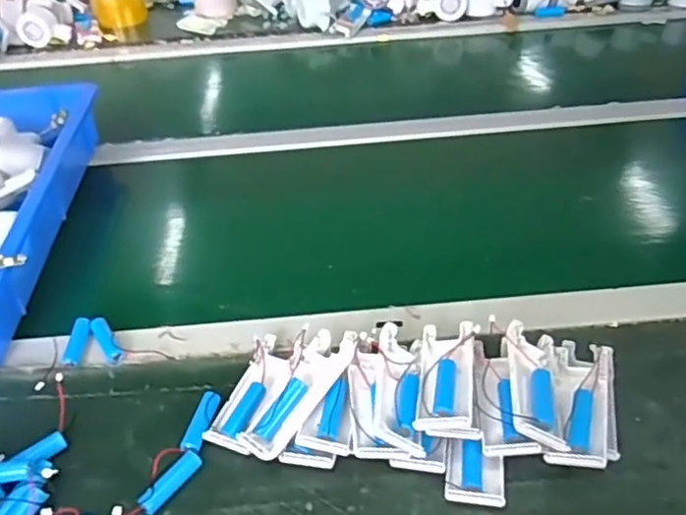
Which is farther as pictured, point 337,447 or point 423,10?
point 423,10

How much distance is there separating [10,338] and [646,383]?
0.534 metres

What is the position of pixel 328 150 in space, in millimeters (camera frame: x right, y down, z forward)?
(-17, -130, 786)

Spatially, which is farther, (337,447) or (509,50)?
(509,50)

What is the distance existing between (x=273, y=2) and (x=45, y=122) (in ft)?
1.755

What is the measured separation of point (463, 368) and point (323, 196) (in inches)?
14.28

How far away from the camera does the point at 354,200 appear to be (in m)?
0.785

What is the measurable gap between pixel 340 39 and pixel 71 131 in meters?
0.502

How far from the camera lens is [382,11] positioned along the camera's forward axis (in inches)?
43.48

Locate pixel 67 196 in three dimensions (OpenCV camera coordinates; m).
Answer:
(-0.295, -0.066, 0.689)

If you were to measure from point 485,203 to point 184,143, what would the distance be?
15.22 inches

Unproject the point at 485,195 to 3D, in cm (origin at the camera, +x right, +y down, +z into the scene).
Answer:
(17.5, -7.7, 78.9)

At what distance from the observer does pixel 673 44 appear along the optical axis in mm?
1093

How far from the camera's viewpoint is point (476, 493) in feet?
1.429

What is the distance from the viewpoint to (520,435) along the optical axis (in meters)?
0.443

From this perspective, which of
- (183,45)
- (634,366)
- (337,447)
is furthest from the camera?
(183,45)

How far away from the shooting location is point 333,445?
0.453m

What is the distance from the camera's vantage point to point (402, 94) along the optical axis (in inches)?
45.68

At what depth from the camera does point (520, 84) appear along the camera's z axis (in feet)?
3.769

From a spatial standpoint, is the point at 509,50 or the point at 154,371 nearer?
the point at 154,371

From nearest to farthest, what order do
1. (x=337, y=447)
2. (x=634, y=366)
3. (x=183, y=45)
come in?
(x=337, y=447) < (x=634, y=366) < (x=183, y=45)

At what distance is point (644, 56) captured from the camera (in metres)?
1.118

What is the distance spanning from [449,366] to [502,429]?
0.190ft
